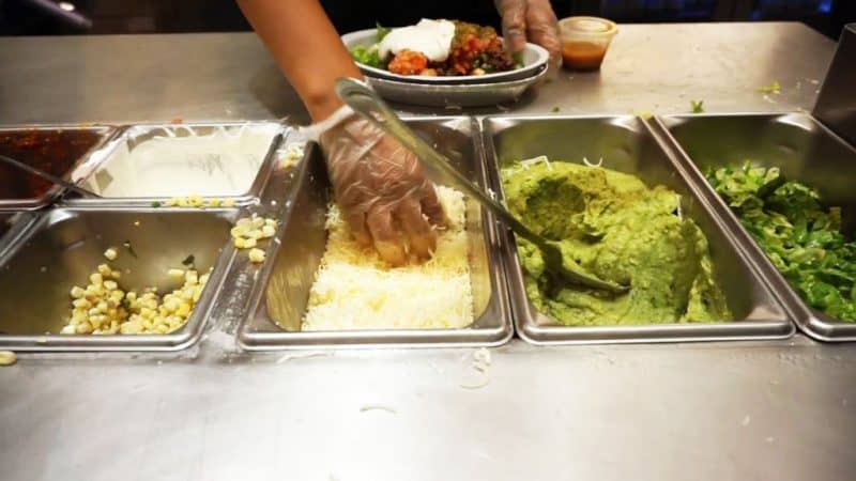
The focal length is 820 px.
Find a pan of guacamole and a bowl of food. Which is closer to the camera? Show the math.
Pan of guacamole: at (612, 247), depth ≈ 63.5 cm
Bowl of food: at (442, 53), depth ≈ 84.3 cm
Compare the depths: 63.5 < 84.3
Answer: pan of guacamole
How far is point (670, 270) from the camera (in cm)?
61.9
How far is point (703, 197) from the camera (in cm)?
66.1
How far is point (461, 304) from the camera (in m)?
0.646
